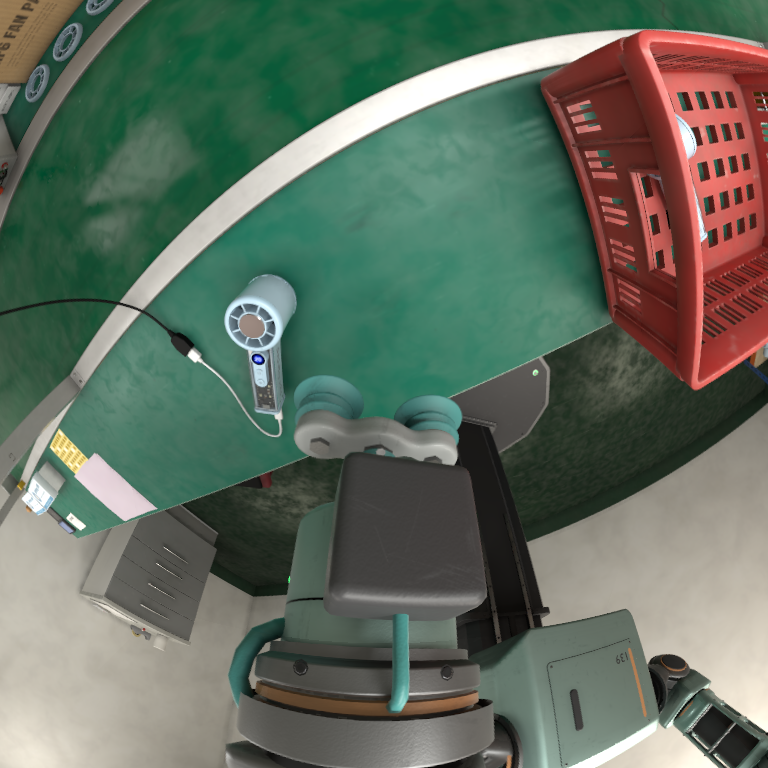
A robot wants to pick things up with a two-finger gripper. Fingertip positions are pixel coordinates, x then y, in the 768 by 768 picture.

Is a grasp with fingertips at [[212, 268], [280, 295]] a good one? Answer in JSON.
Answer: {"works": false, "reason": "finger_hits_object"}

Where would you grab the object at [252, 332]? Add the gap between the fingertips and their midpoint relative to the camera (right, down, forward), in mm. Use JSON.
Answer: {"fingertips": [[233, 287], [290, 338]], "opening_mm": 83, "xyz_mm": [-126, -73, 322]}

